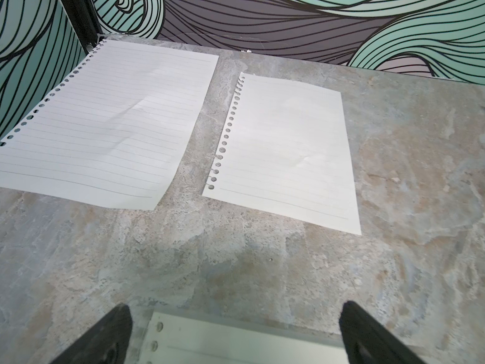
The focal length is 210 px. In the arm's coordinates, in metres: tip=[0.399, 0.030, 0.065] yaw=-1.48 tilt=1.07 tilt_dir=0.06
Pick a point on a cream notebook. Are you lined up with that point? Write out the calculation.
Cream notebook: at (231, 349)
Where the gripper would land, going straight down: (231, 319)
Offset right in the picture ≈ 0.000 m
Offset up in the picture ≈ -0.015 m
Picture right, in the arm's axes = (cos(yaw), sin(yaw)) = (cos(-1.48), sin(-1.48)) = (0.091, -0.996)
Picture up, in the arm's axes = (-sin(yaw), cos(yaw)) = (0.996, 0.091)
Move = offset right · picture right + offset up · picture up = 0.000 · (0.091, -0.996) + (-0.015) · (0.996, 0.091) = (-0.015, -0.001) m
Target = tip + move = (0.399, 0.030) + (-0.015, -0.001) = (0.384, 0.029) m
Length of the move = √((-0.015)² + (-0.001)²) = 0.015 m
Lined up (within 0.02 m)? 0.015 < 0.02, so yes
